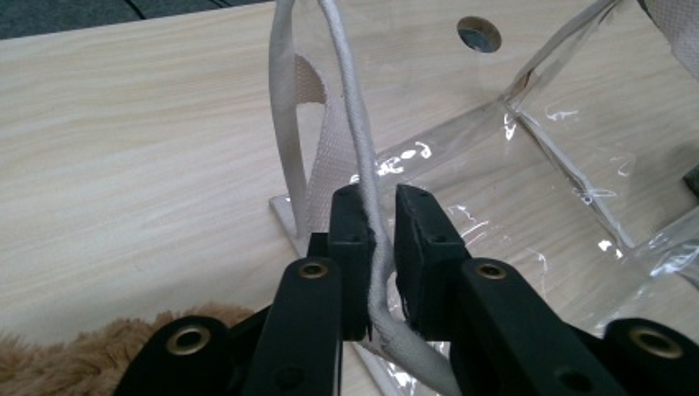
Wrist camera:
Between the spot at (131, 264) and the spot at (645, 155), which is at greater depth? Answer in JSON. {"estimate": "spot at (645, 155)"}
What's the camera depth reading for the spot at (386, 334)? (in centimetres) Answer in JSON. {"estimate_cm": 8}
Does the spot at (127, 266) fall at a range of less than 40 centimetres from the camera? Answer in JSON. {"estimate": true}
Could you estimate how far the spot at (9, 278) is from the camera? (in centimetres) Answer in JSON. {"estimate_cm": 21}
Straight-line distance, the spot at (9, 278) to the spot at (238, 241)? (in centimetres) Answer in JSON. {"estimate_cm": 13}
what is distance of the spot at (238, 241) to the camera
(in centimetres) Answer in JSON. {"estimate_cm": 25}
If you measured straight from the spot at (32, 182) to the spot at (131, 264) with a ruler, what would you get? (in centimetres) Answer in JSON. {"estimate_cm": 9}
